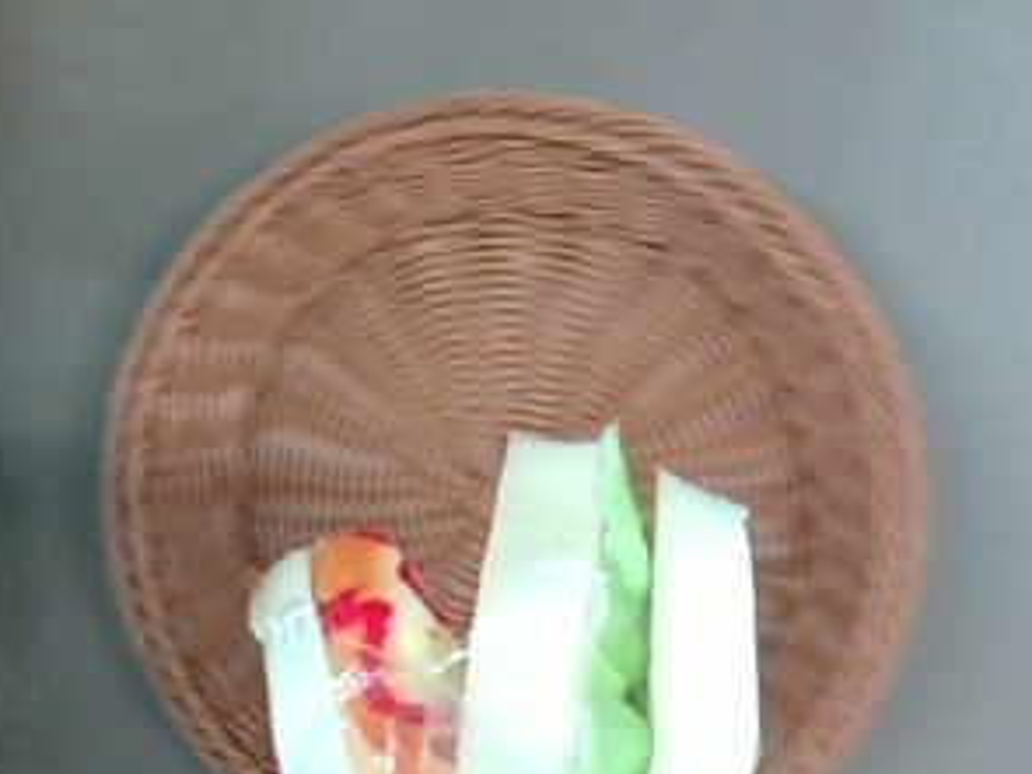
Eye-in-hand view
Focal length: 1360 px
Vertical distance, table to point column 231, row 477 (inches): 0.6
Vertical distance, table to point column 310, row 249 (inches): 1.1
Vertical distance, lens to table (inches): 20.9
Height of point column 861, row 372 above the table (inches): 2.1
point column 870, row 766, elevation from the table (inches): 0.0
